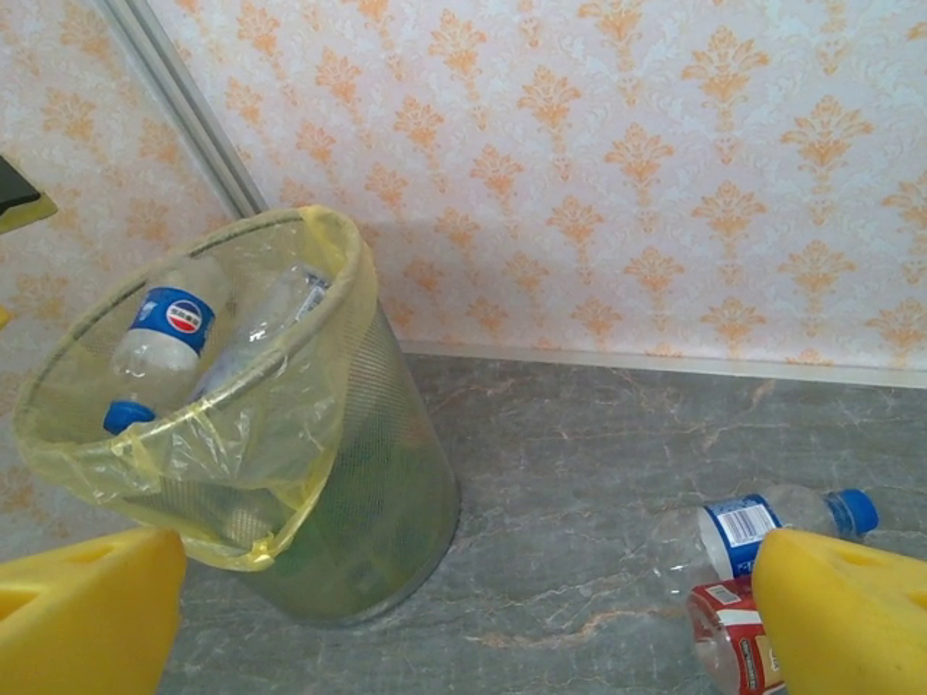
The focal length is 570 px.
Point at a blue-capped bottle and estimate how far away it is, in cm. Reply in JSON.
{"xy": [155, 358], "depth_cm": 42.3}
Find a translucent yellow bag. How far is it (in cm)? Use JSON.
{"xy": [229, 471], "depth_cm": 30.5}
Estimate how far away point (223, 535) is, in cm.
36.3
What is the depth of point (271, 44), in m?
0.58
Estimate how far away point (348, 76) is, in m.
0.57
